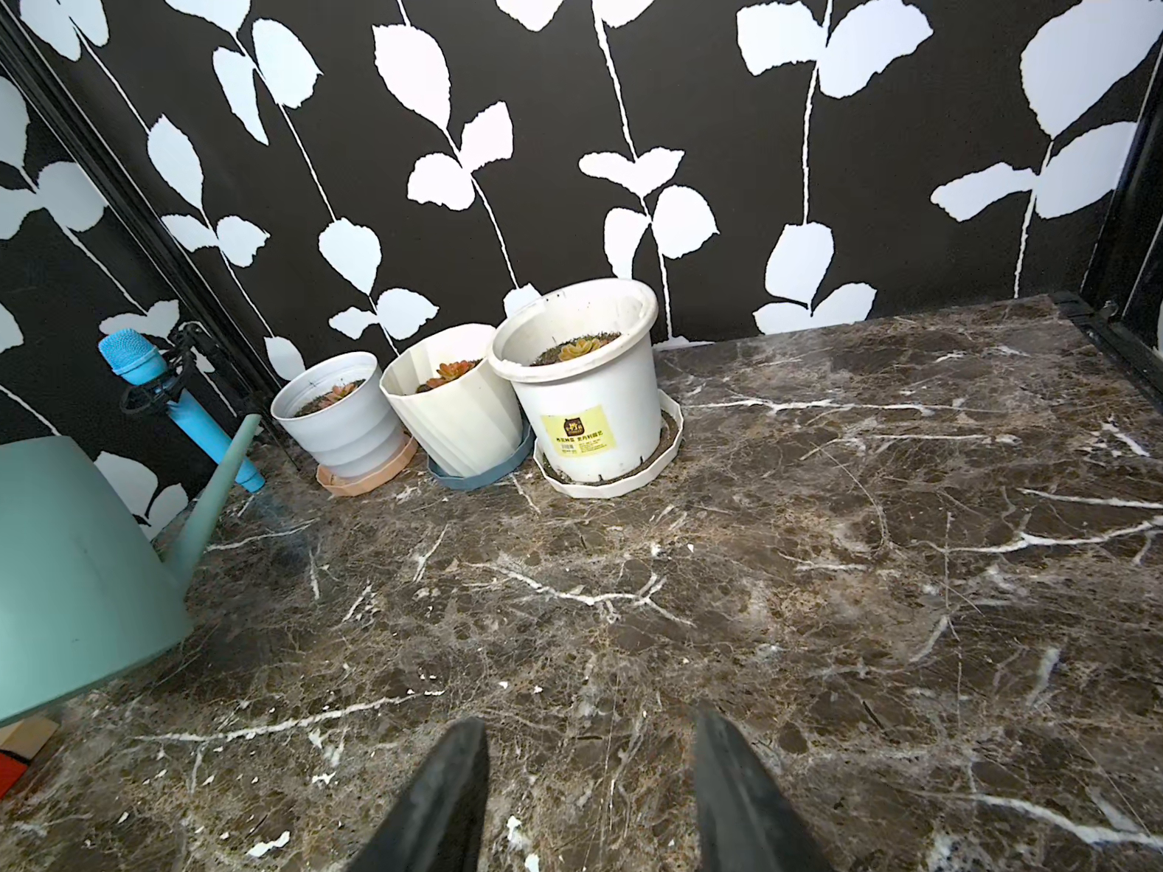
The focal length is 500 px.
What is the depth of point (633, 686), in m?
0.352
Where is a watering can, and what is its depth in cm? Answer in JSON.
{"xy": [32, 588], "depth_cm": 29.4}
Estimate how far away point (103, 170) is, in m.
0.695
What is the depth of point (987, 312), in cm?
54.5
